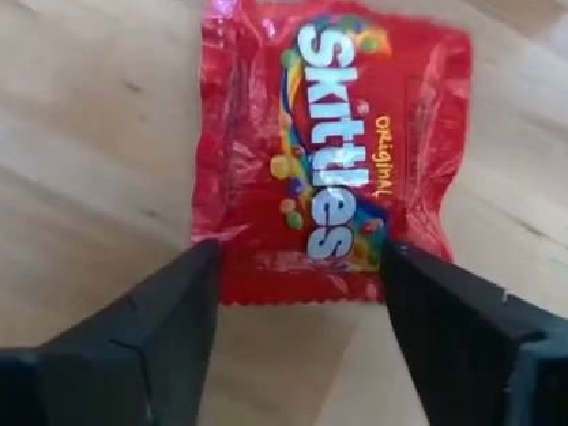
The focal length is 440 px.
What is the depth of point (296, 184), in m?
0.10
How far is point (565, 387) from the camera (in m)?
0.05
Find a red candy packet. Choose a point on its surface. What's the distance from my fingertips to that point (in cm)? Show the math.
Where the fingertips would meet: pixel (308, 256), depth ≈ 10.9 cm
Red candy packet: pixel (335, 78), depth ≈ 10.3 cm
Ahead = object depth - fingertip depth = 10.3 - 10.9 = -0.6 cm
Right of the fingertips ≈ 0.6 cm
Down from the fingertips ≈ -4.2 cm
Total distance = √(ahead² + right² + down²) = √((-0.6)² + 0.6² + (-4.2)²) = 4.3 cm
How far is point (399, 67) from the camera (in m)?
0.11
